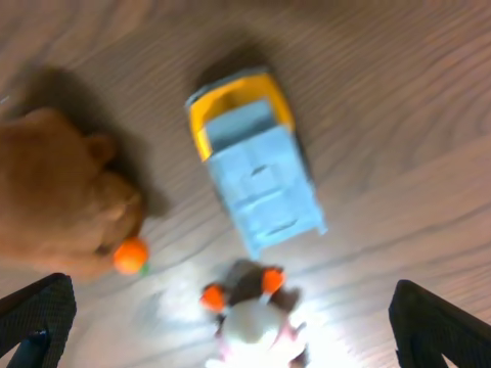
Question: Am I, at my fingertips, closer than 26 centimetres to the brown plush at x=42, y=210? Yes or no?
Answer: yes

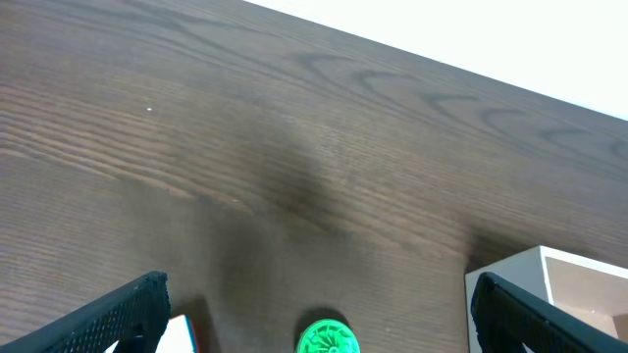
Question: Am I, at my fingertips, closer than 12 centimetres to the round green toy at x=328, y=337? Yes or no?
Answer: no

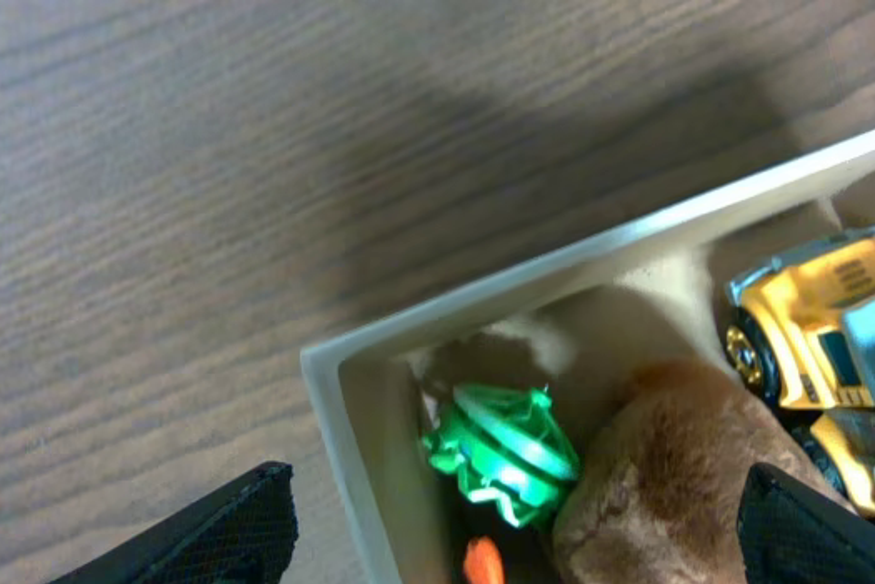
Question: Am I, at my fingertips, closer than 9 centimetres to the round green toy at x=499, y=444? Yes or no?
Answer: yes

